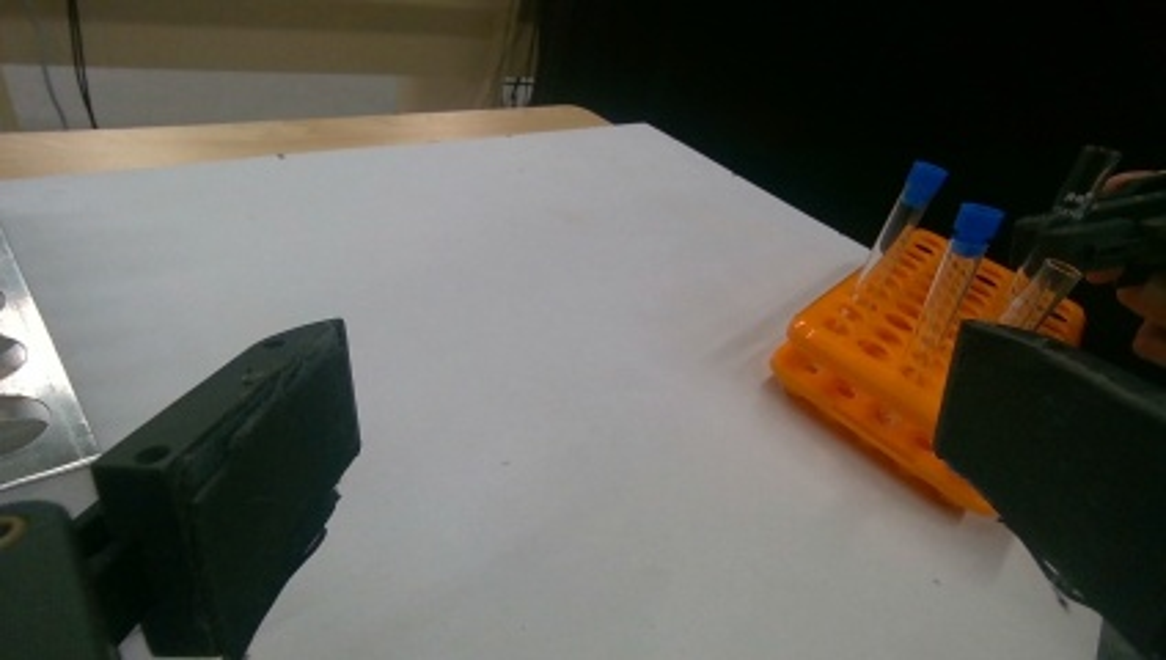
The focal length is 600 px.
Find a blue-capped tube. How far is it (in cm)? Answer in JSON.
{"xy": [928, 174], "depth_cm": 29.4}
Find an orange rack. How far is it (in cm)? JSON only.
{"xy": [840, 364], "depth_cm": 29.1}
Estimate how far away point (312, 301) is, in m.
0.29
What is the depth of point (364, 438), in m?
0.24
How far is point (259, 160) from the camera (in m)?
0.39
